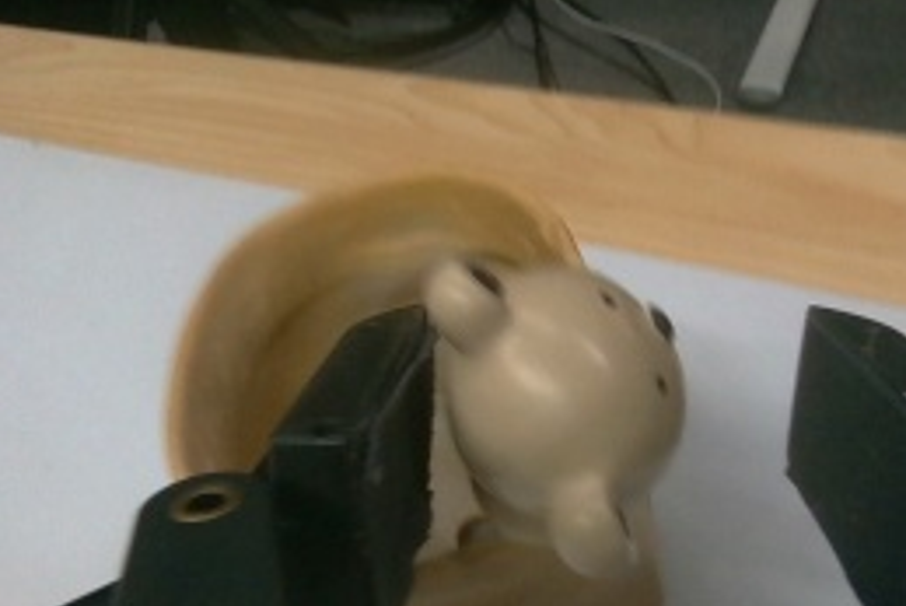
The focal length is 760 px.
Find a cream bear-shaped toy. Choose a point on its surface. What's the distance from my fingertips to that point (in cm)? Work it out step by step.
Where the fingertips would meet: at (597, 383), depth ≈ 11.2 cm
Cream bear-shaped toy: at (557, 355), depth ≈ 7.0 cm
Ahead = object depth - fingertip depth = 7.0 - 11.2 = -4.2 cm
Right of the fingertips ≈ -0.7 cm
Down from the fingertips ≈ -0.6 cm
Straight-line distance = sqrt(ahead^2 + right^2 + down^2) = sqrt((-4.2)^2 + (-0.7)^2 + (-0.6)^2) = 4.3 cm
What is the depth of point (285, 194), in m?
0.261
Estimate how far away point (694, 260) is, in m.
0.249
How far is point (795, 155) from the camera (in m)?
0.274
